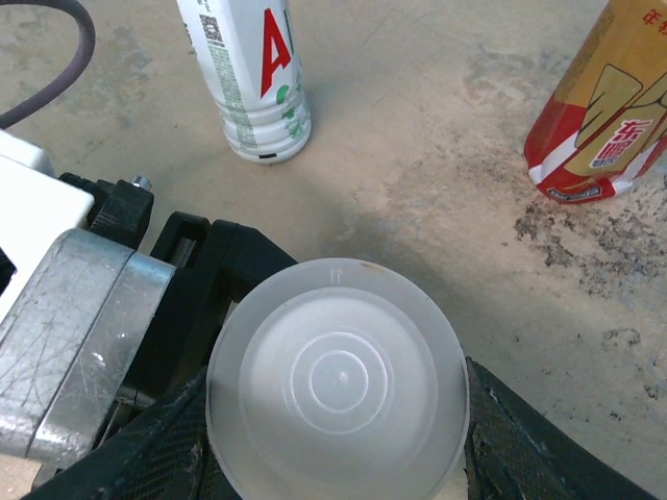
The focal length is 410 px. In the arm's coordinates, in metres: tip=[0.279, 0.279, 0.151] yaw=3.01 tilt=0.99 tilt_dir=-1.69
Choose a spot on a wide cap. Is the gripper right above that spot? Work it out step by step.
Wide cap: at (337, 391)
Spot straight below the gripper: (339, 386)
Offset right in the image ≈ -0.001 m
Offset up in the image ≈ -0.002 m
Image right, in the arm's axes = (cos(yaw), sin(yaw)) = (cos(3.01), sin(3.01)) = (-0.991, 0.131)
Image up, in the arm's axes = (-sin(yaw), cos(yaw)) = (-0.131, -0.991)
Move = offset right × image right + offset up × image up = -0.001 × (-0.991, 0.131) + (-0.002) × (-0.131, -0.991) = (0.001, 0.002) m
Target = tip + move = (0.279, 0.279) + (0.001, 0.002) = (0.280, 0.281) m
Length of the move = √(0.001² + 0.002²) = 0.002 m
Lined up (within 0.02 m)? 0.002 < 0.02, so yes
